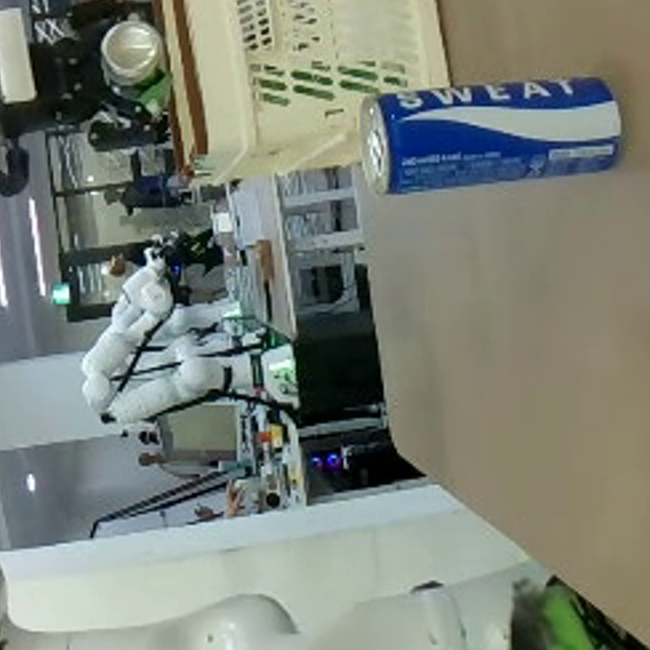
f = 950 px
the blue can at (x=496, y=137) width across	0.049 meters
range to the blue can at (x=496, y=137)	0.459 meters
